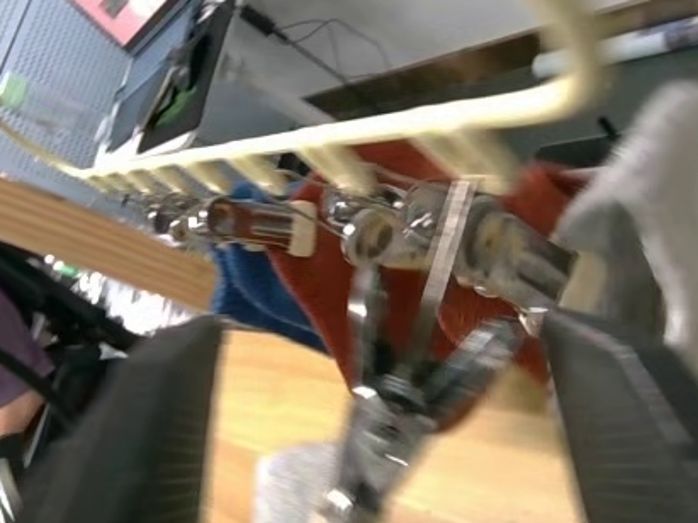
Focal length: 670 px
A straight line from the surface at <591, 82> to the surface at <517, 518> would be 32.0 cm long.
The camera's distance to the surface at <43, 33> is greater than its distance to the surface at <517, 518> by 106.7 cm.
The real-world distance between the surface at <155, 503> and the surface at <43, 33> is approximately 164.1 cm.
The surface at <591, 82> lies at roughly 14.1 cm from the camera.
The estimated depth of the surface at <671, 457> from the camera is 6.7 cm.
